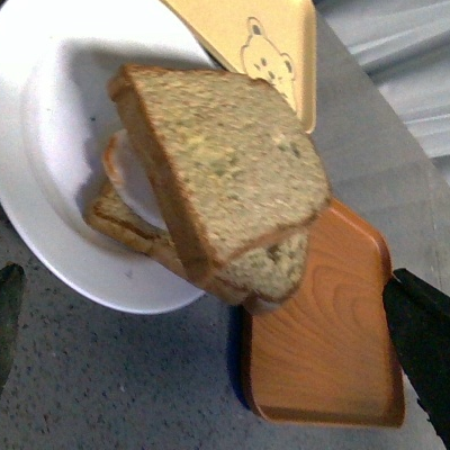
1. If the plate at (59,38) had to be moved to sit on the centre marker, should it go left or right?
right
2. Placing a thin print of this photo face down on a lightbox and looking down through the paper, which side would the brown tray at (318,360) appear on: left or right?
left
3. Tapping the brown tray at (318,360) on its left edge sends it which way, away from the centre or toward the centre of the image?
away from the centre
